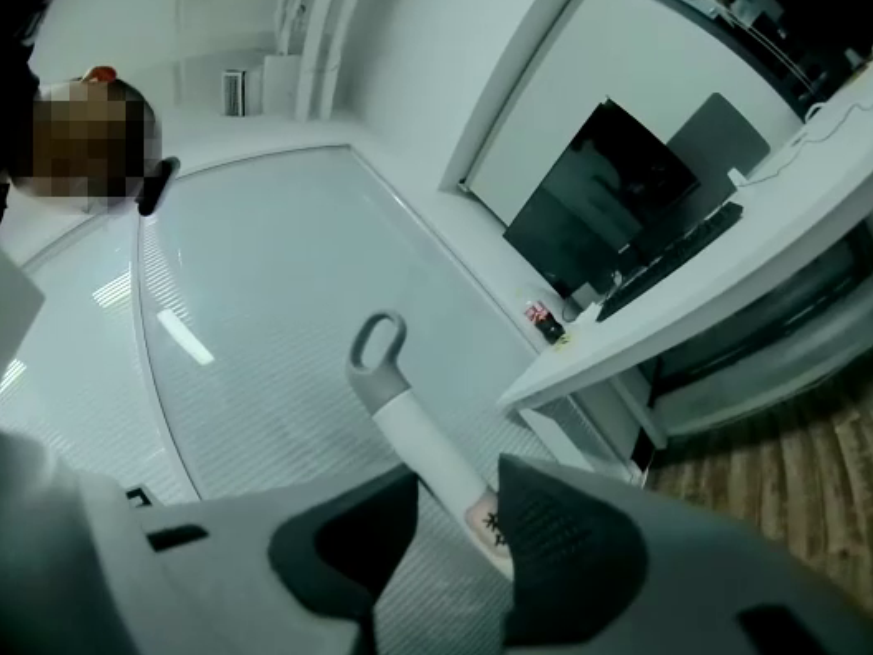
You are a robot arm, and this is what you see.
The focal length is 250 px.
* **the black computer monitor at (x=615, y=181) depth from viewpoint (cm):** 60.1
